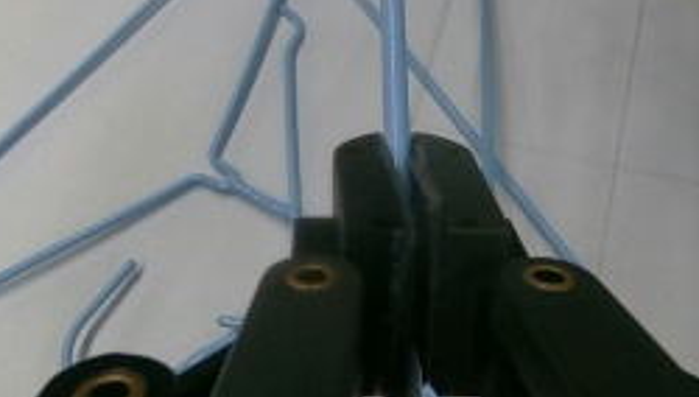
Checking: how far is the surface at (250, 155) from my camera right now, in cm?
Roughly 28.6 cm from the viewpoint.
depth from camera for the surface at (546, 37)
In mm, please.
The depth is 299 mm.
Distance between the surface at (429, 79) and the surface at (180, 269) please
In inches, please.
My estimate is 5.7 in.
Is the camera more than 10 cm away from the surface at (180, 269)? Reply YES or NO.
YES
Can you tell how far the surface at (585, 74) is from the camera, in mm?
That's 287 mm.
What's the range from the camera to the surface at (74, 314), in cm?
Approximately 25.6 cm.
